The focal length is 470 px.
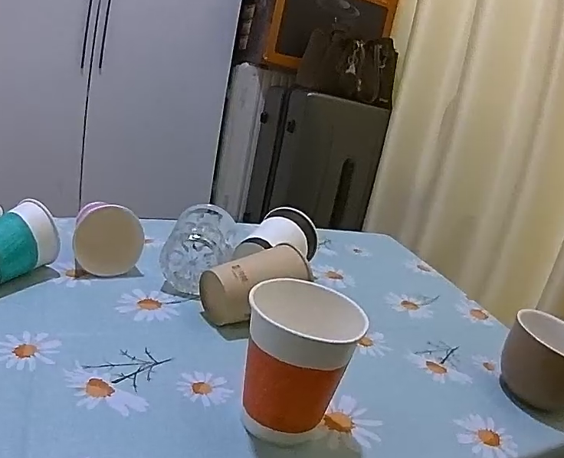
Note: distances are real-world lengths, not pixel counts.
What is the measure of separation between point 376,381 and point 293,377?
148 mm

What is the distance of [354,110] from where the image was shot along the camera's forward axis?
1.38 meters

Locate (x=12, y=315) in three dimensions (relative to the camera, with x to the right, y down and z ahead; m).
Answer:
(-0.235, 0.066, 0.362)

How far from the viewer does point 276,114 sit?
4.846 ft

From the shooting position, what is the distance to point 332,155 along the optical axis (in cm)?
140.9

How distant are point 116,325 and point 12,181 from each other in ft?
4.73

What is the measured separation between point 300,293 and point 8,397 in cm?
21.3

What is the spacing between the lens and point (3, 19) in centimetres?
132.9

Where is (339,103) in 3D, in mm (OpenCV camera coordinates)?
(171, -375, 1358)

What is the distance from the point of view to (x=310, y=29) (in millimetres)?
1484

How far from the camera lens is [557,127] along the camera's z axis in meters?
0.99

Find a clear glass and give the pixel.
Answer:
(200,245)

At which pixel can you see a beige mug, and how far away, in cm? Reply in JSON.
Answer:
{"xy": [551, 360], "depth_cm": 36.4}

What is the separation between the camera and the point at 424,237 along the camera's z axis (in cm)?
137.6

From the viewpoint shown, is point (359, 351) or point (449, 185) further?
point (449, 185)

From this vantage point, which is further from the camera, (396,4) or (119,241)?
(396,4)

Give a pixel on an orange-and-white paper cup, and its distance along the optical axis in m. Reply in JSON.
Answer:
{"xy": [300, 364], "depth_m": 0.258}

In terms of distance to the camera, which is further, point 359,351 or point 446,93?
point 446,93

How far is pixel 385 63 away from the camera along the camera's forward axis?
1438mm

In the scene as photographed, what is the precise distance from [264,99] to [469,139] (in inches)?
26.16
